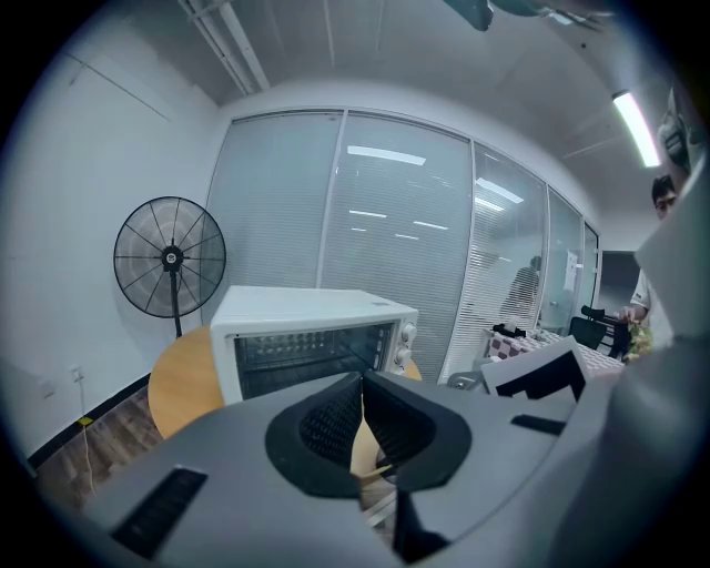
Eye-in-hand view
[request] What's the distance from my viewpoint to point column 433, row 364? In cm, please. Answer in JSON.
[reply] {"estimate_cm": 121.8}
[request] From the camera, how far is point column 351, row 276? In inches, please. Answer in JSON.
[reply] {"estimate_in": 44.2}
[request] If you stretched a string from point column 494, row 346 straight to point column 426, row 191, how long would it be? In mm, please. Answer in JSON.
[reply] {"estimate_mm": 1259}
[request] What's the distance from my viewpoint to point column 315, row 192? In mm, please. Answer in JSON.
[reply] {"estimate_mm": 1050}
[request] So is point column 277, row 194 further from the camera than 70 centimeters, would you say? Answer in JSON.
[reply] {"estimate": true}
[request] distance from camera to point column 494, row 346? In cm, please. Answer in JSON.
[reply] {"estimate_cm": 101.6}
